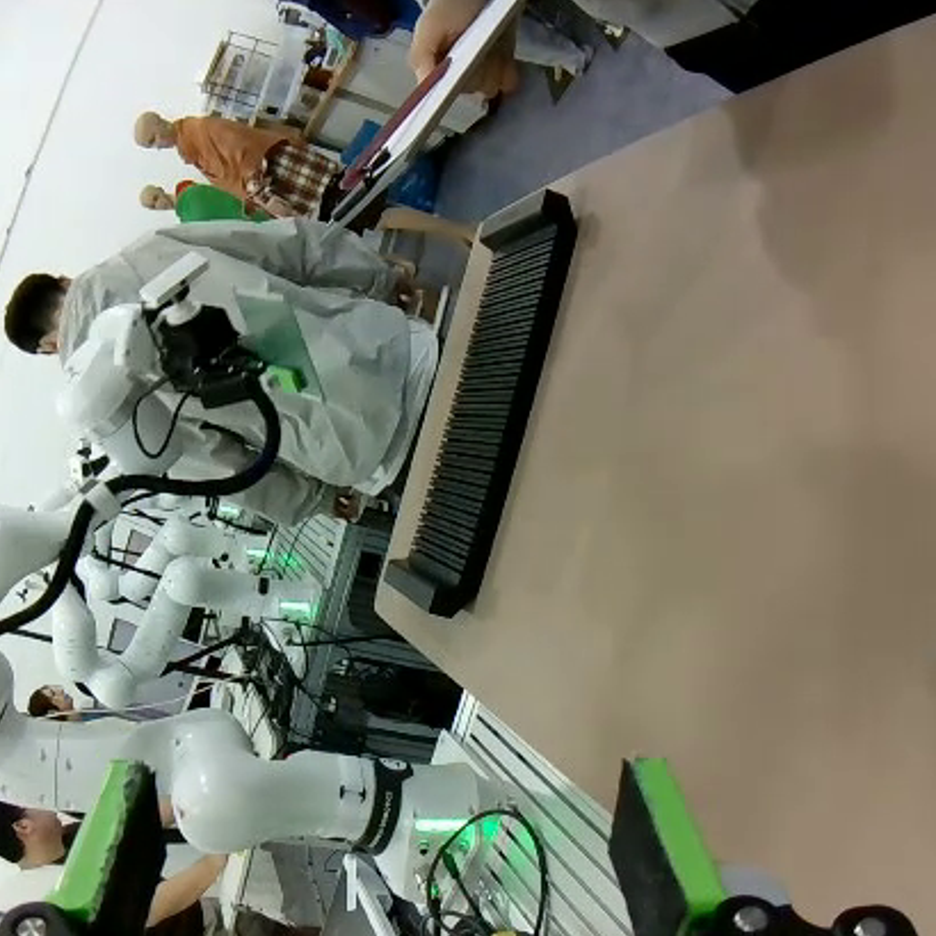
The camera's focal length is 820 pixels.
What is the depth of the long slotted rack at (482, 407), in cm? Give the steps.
True size ≈ 47.7 cm
Edges: (424, 609), (543, 192)
Size in pixels = √((543 − 424)² + (609 − 192)²) = 434 px
Distance = focal length × true size ÷ size in pixels = 820 × 47.7 ÷ 434 = 90.1 cm
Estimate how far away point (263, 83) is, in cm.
453.0
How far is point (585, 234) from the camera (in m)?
0.822
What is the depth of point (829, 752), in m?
0.393
